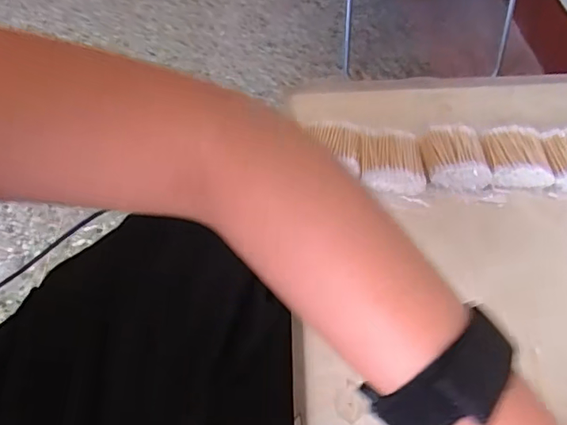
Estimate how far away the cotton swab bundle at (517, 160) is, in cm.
50.9
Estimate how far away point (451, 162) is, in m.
0.50
